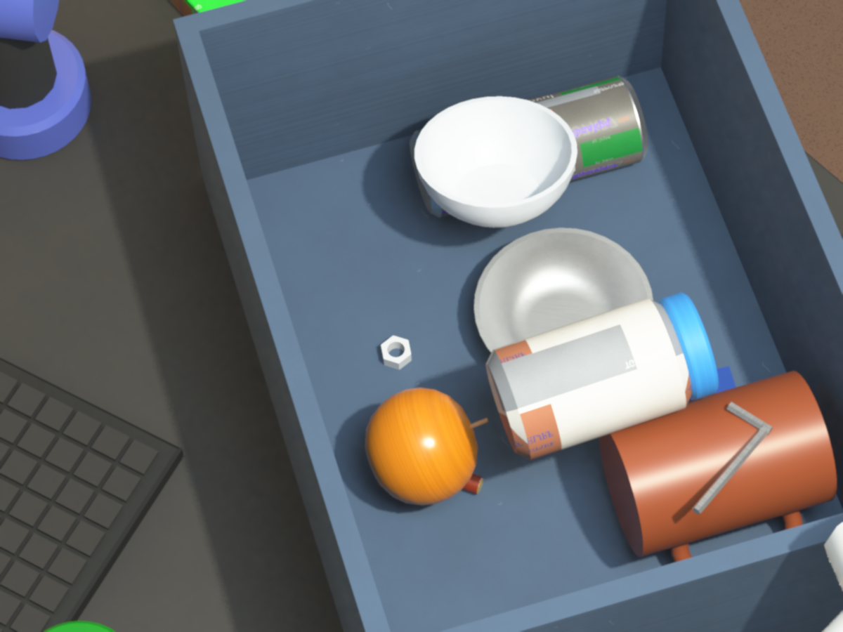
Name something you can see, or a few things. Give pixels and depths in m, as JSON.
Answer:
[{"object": "jar", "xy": [601, 374], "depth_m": 1.461}, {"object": "mug", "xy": [702, 449], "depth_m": 1.485}]

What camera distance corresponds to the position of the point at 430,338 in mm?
1625

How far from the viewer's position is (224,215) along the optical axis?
156.6 centimetres

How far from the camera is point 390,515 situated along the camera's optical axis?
157.3cm

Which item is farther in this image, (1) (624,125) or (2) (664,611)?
(1) (624,125)

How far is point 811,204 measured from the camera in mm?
1468

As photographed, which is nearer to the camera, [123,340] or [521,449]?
[521,449]

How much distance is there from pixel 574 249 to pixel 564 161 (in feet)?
0.20

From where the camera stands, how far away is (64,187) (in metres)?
1.68

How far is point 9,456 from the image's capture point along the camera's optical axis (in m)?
1.58

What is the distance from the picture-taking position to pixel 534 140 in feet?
5.30

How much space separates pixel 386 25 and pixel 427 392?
0.21 meters

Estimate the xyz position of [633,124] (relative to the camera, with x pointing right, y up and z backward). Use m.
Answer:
(0.124, 0.112, -1.634)

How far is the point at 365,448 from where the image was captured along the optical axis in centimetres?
154.1

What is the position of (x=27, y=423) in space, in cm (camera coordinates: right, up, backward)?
(-22.5, -6.1, -159.3)

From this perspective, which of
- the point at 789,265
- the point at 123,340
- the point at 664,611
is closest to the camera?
the point at 664,611

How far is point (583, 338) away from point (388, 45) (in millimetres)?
235

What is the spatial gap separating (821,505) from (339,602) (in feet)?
0.92
